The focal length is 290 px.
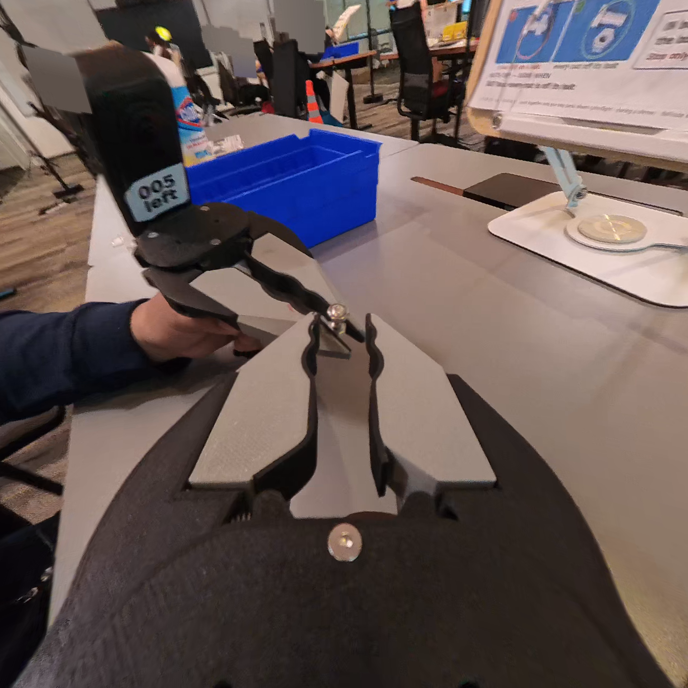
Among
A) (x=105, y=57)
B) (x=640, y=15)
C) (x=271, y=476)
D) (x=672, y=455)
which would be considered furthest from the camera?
(x=640, y=15)

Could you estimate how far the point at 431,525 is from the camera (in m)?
0.05

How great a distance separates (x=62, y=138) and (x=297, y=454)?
779.9 centimetres

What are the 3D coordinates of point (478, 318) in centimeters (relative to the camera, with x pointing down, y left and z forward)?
(-2.6, -13.3, 28.6)

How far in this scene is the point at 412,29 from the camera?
6.776ft

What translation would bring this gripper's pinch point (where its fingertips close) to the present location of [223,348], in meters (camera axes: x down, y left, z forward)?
(0.020, 0.130, 0.160)

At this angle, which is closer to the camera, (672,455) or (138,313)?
(672,455)

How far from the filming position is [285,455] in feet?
0.22

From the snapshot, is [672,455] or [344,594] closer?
[344,594]

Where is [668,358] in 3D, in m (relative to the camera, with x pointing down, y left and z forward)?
(0.011, -0.254, 0.226)

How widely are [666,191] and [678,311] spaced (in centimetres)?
26.5

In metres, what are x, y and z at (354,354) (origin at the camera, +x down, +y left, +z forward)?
(0.010, -0.010, 0.277)

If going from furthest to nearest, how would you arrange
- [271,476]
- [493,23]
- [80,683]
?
[493,23], [271,476], [80,683]

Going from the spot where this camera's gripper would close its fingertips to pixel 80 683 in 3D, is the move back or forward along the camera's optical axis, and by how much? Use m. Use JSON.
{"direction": "back", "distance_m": 0.116}

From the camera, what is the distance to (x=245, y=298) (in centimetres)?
16.4

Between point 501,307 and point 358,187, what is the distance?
0.26m

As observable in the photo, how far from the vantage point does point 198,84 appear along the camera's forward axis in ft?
13.09

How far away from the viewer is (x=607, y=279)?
0.949 ft

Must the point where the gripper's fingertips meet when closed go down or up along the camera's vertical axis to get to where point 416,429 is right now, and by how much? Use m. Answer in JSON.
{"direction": "down", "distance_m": 0.037}

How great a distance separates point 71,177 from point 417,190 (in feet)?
21.21

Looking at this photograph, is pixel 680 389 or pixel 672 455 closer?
pixel 672 455

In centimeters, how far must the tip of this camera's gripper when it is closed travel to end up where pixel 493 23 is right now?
36.5

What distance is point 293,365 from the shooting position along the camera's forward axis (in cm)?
9.8

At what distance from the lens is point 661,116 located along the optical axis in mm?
201

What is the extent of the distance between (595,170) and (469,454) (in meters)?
2.88

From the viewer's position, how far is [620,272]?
0.29 meters

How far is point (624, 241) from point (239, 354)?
0.43 meters
